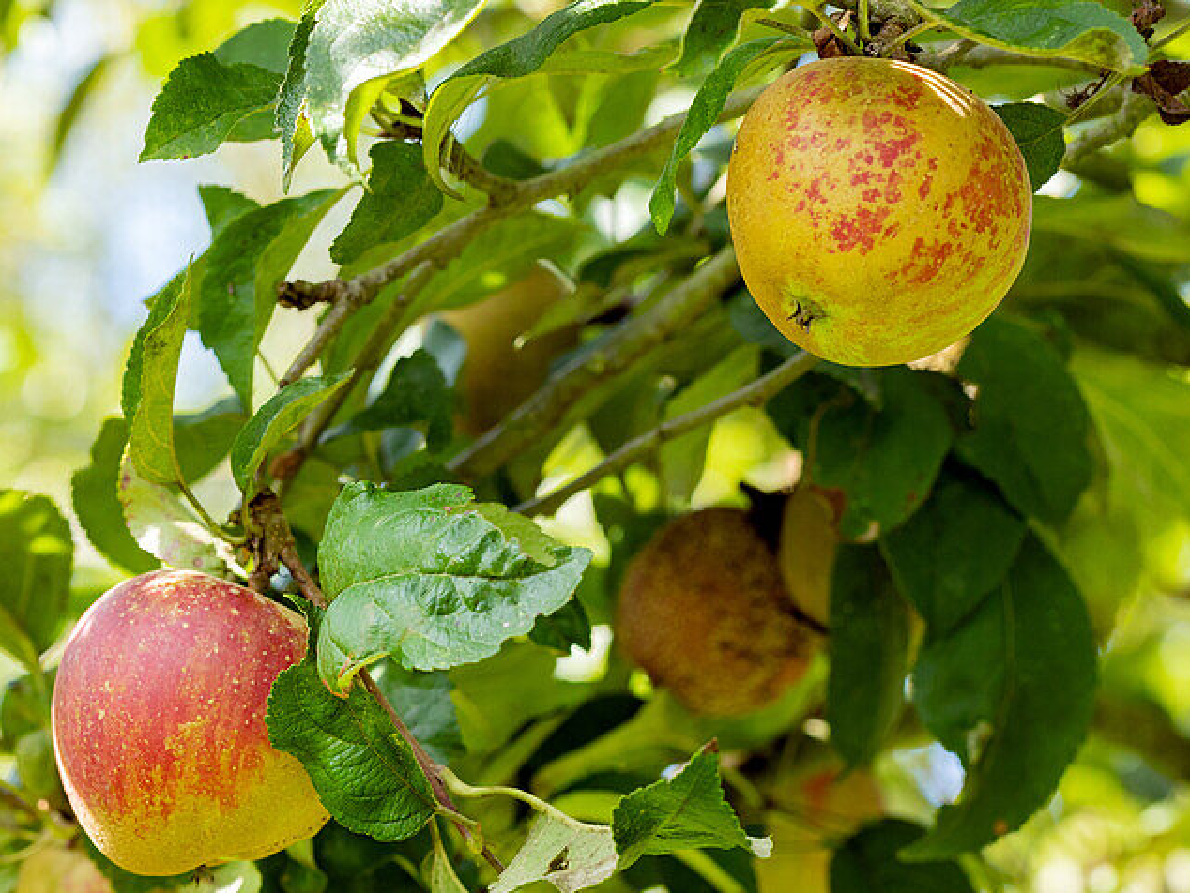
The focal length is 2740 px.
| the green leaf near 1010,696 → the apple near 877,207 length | 0.245 m |
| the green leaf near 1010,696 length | 0.085 m |
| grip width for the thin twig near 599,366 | 0.008 m |
